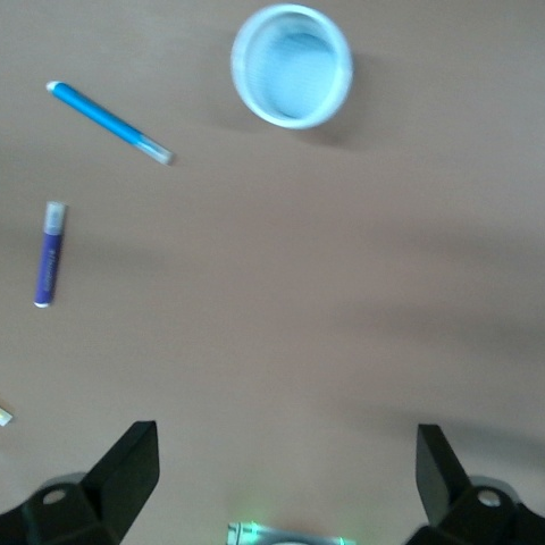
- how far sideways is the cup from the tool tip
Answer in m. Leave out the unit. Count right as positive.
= -0.015
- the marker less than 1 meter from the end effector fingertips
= Yep.
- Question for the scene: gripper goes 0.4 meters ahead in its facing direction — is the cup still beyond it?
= Nope.
